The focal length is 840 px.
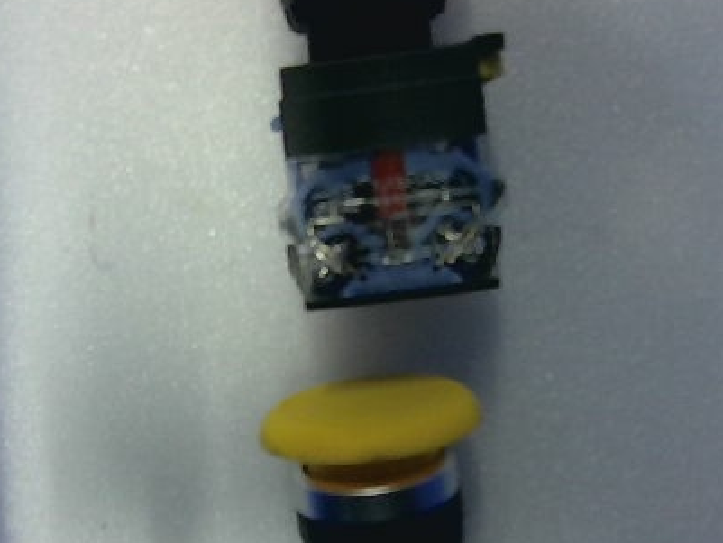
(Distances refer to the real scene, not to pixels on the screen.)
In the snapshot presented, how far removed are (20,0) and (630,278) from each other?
5.06 inches

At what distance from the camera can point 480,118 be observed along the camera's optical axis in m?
0.13

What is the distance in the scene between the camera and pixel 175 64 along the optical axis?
0.16 meters

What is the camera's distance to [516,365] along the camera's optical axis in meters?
0.17

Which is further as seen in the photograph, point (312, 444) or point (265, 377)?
point (265, 377)

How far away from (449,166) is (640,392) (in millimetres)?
65

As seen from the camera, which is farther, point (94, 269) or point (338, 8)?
point (94, 269)

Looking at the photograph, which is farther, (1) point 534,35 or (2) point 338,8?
(1) point 534,35

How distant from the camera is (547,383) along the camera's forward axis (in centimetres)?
16.5

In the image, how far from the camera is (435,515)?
0.467 ft

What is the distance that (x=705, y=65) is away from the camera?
0.16 m

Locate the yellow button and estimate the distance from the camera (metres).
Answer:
[374, 421], 0.144 metres

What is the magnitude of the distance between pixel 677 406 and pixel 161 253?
0.10 meters

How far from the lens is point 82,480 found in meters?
0.16

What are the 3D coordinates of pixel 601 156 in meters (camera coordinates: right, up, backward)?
(0.046, 0.022, -0.163)

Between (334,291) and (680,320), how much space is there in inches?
2.86

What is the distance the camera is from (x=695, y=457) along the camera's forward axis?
0.545 feet

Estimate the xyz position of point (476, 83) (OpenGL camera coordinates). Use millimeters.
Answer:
(18, 29, -133)
